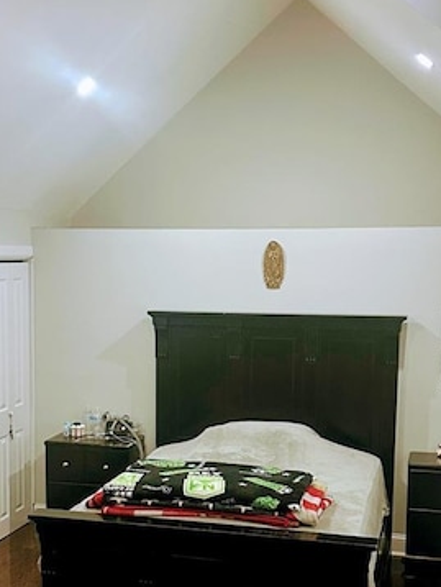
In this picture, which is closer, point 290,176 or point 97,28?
point 97,28

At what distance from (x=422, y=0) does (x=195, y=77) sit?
2.96 meters

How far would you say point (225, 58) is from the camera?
242 inches

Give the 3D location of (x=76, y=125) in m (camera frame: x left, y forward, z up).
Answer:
(0.88, 5.48, 1.00)

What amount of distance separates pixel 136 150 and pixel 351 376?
2.24 m

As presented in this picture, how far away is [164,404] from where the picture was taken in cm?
612

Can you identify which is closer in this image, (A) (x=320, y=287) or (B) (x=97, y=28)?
(B) (x=97, y=28)

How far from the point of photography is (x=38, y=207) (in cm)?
626

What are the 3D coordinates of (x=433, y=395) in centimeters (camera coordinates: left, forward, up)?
(-135, 568, -66)

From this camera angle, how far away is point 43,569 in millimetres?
4200

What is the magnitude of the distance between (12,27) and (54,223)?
271cm

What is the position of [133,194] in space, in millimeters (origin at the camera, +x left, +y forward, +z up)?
(635, 6546, 704)

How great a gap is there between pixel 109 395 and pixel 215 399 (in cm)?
81

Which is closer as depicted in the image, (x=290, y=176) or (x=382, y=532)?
(x=382, y=532)

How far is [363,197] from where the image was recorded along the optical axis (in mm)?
6103

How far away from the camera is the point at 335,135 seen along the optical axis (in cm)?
612

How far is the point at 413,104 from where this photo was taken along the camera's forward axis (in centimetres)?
600

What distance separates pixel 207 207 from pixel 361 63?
1.38 metres

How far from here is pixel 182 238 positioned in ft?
20.2

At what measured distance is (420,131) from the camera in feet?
19.7

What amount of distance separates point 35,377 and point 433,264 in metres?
2.88
